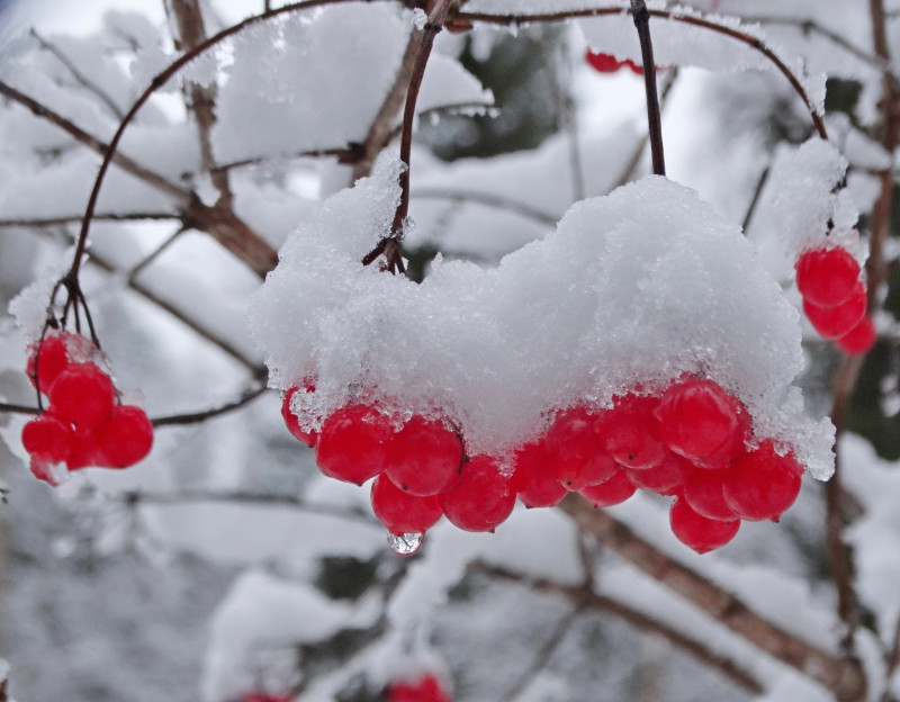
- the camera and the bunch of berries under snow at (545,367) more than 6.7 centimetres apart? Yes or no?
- Yes
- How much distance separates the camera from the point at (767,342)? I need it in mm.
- 106 millimetres
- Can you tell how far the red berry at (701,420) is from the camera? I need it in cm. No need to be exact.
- 10 centimetres
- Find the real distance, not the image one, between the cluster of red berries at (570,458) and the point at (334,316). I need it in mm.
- 31 millimetres
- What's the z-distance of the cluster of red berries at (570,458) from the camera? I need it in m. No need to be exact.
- 0.11 metres
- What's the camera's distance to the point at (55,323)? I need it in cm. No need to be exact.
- 15 centimetres
